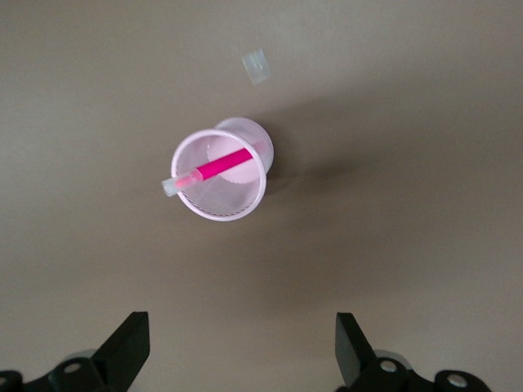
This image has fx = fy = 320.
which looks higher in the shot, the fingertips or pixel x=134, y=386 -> the fingertips
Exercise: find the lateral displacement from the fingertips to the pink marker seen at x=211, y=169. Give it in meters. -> left by 0.041
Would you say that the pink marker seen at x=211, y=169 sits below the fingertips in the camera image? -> no
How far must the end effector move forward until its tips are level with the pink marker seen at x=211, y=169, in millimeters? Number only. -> 150
